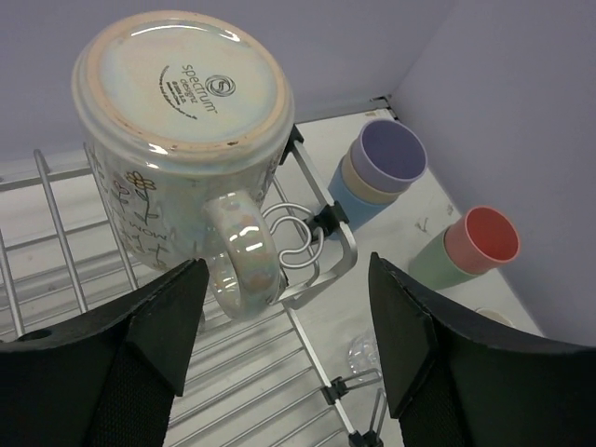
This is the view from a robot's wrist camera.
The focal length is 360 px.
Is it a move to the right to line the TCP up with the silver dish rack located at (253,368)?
no
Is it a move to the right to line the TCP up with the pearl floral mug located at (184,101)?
no
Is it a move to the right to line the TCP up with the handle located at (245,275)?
no
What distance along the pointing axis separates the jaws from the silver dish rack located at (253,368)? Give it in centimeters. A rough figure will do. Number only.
9
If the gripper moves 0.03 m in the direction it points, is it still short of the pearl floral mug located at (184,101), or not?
yes
